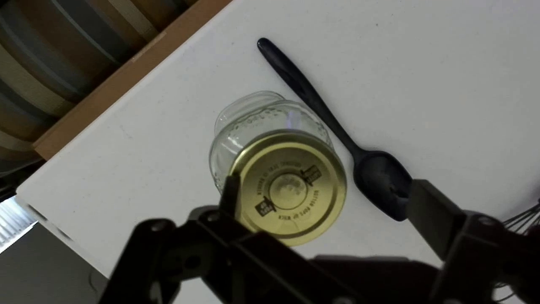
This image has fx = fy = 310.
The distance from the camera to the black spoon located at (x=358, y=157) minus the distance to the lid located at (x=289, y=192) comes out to 17.8 centimetres.
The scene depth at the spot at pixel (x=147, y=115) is 31.9 centimetres.
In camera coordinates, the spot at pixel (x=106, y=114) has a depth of 31.7 centimetres.
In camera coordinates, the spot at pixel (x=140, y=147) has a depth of 32.7 centimetres.
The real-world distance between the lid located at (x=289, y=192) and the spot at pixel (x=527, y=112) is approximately 36.1 centimetres.
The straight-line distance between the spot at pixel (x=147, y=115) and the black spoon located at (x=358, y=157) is 23.1 centimetres.
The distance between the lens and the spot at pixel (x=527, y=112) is 36.7 centimetres.
